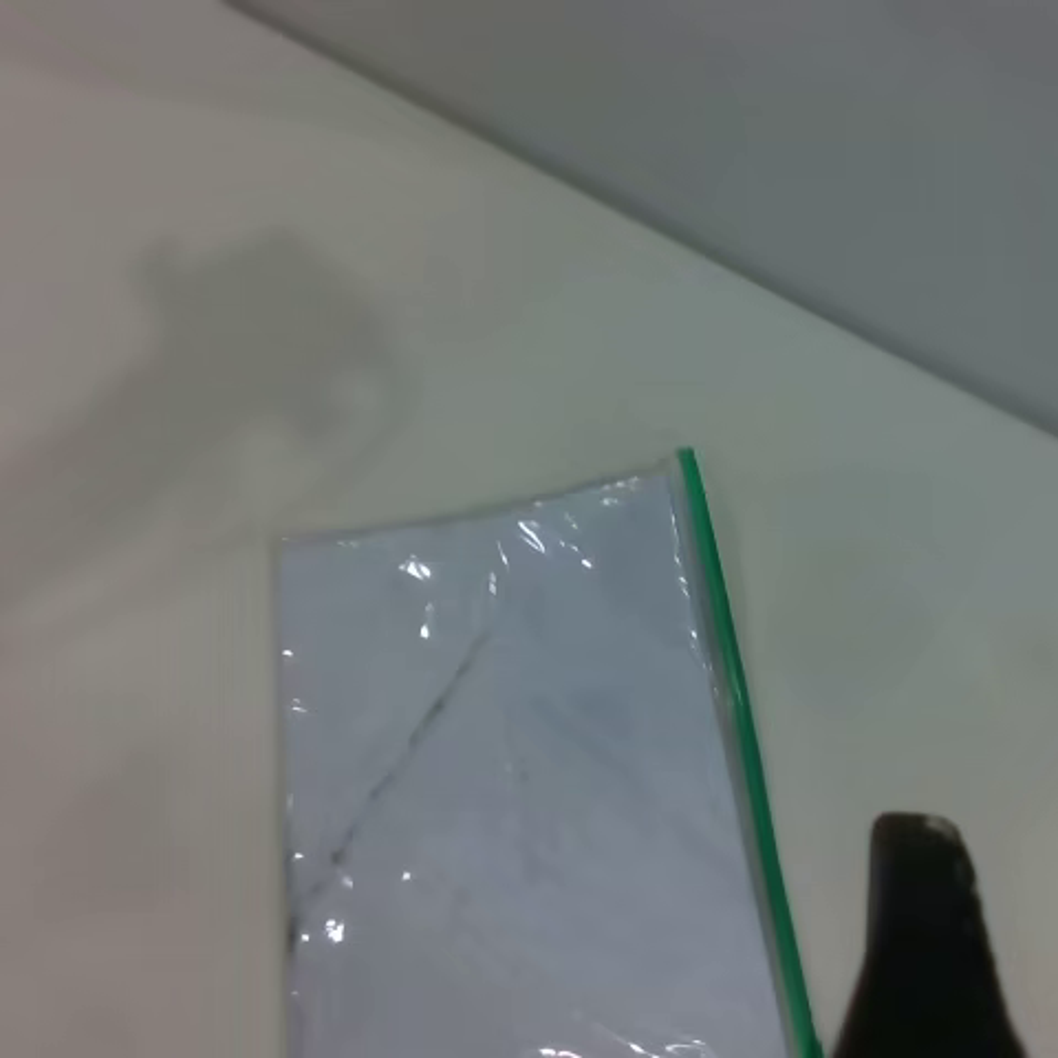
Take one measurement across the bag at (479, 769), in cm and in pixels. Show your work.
True span ≈ 22.5 cm
Edge pixels: (283, 776), (739, 762)
Span in pixels = sqrt((739 - 283)^2 + (776 - 762)^2) = 456 px
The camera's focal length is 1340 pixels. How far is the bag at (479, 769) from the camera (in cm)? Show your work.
Depth = focal length * true span / span in pixels = 1340 * 22.5 / 456 = 66.1 cm
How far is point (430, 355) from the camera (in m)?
0.793
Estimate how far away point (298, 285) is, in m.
0.816
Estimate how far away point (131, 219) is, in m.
0.836
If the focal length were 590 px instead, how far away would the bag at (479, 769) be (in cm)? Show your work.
Depth = focal length * true span / span in pixels = 590 * 22.5 / 456 = 29.1 cm
